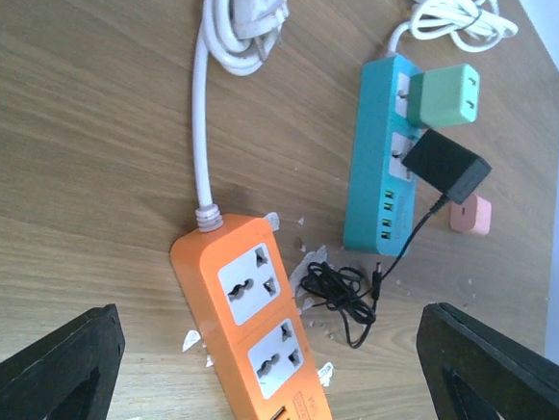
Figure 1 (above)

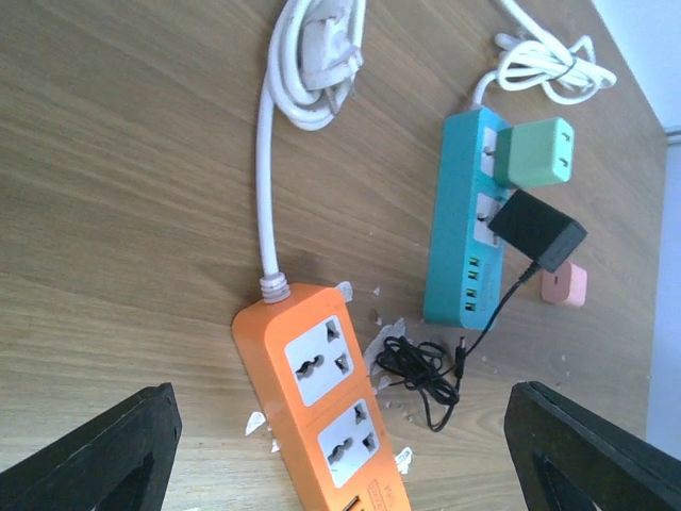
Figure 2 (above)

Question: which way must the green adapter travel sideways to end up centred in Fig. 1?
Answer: Left.

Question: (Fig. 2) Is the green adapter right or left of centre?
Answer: Right.

